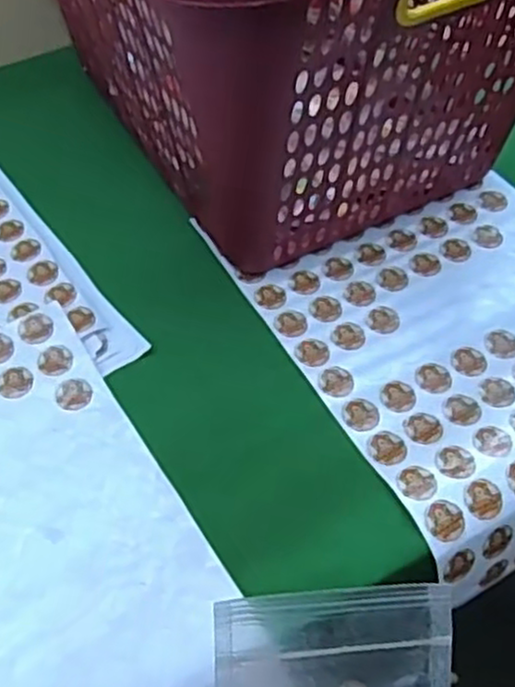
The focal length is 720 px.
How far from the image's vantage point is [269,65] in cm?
50.9

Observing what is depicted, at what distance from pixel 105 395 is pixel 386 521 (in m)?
0.261

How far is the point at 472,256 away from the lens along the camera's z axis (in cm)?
73.6

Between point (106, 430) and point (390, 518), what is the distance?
0.245 metres

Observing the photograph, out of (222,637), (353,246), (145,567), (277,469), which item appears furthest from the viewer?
(353,246)

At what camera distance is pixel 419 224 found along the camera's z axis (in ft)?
2.495

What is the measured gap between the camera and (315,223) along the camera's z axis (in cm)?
69.1

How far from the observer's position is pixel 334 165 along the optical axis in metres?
0.628

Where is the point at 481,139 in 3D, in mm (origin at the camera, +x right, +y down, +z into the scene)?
(222, -200, 731)

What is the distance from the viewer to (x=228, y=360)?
0.657m

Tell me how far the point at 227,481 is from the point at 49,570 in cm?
15.5

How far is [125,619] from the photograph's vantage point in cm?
51.0

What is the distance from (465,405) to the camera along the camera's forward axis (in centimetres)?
62.2

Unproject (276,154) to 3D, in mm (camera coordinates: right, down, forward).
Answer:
(15, -150, 583)

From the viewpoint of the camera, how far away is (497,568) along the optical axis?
23.20 inches

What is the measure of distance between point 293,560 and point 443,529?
118 millimetres

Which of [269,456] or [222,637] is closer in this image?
[222,637]

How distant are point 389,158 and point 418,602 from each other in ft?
1.553

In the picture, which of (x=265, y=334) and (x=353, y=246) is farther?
(x=353, y=246)

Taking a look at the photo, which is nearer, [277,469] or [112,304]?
[277,469]

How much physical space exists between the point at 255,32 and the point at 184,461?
1.075 ft

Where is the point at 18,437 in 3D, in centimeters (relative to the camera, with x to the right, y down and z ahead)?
(-20.2, 8.0, 59.5)

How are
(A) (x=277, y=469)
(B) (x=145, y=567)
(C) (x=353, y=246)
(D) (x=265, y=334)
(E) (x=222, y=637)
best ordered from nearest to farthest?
(E) (x=222, y=637), (B) (x=145, y=567), (A) (x=277, y=469), (D) (x=265, y=334), (C) (x=353, y=246)
